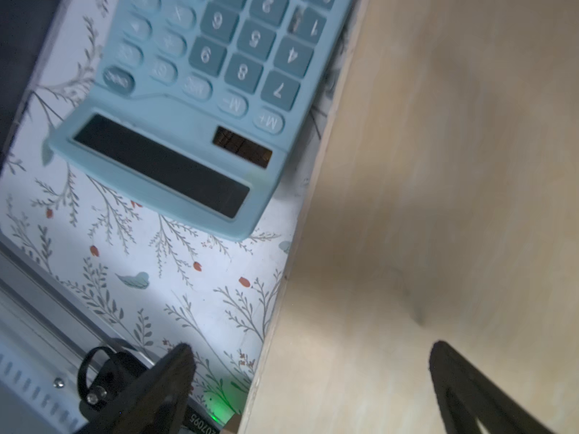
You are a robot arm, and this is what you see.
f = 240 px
Which one is more distant from the lens: the spot at 55,414 or the spot at 218,299?
A) the spot at 218,299
B) the spot at 55,414
-> B) the spot at 55,414
Where along the depth axis is the spot at 291,225, counting from the camera?
A) 9.7 inches
B) 6.4 inches
C) 14.7 inches
D) 4.3 inches
-> B) 6.4 inches
Report the point-to-point distance between the spot at 184,306 and the spot at 291,225.
A) 4.1 inches
B) 2.4 inches
-> A) 4.1 inches
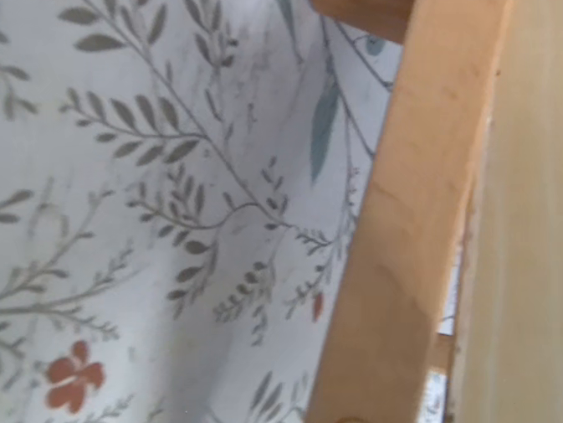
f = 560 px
Which one is more distant from the lens: the spot at 374,66 or the spot at 134,390?
A) the spot at 134,390
B) the spot at 374,66
-> B) the spot at 374,66
Where along the depth axis is the spot at 140,104, counting from the camera?
A) 4.7 inches
B) 0.7 inches
C) 2.4 inches
D) 1.3 inches
-> A) 4.7 inches
Report the point-to-point distance between the spot at 374,66 and the spot at 286,282.
A) 6.6 inches
B) 3.5 inches
-> B) 3.5 inches
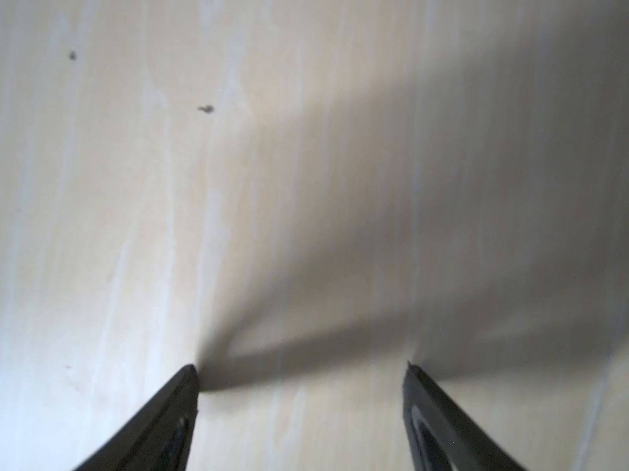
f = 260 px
Where along the depth axis is the spot at 82,179, counting from the camera?
A) 7.7 inches
B) 3.6 inches
-> B) 3.6 inches
Report the point-to-point distance between the spot at 412,404 and the spot at 181,207.
A) 10.1 inches
B) 6.4 inches
C) 4.0 inches
D) 2.5 inches
-> C) 4.0 inches
